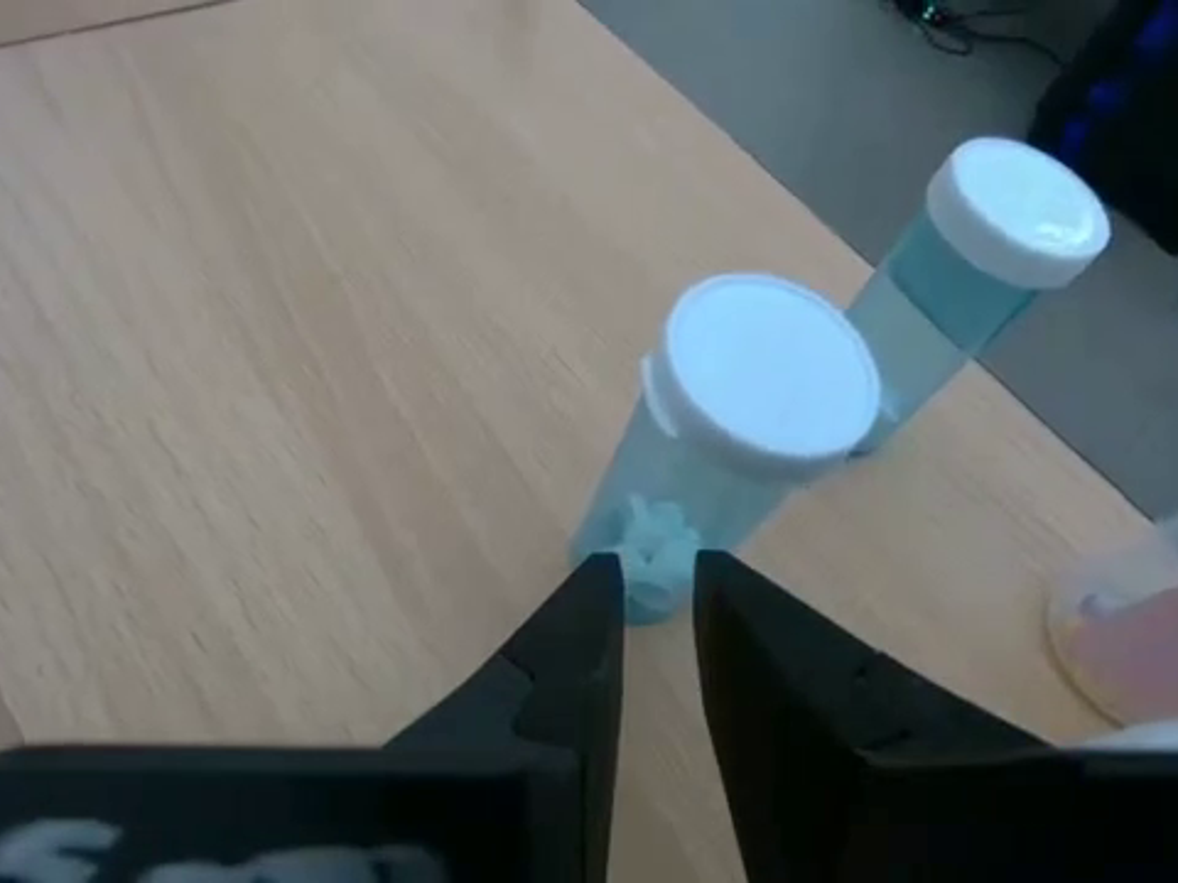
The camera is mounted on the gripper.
### check: width of the white cap at pixel x=1019, y=217 < 6 centimeters? Return a boolean.
True

### Say the depth of the small white-capped bottle at pixel x=757, y=408. (in cm) Round it.
Close to 8 centimeters.

### How far does the white cap at pixel x=1019, y=217 lie from the point of view of this shot (cm)? Round it.
11 centimeters from the camera.

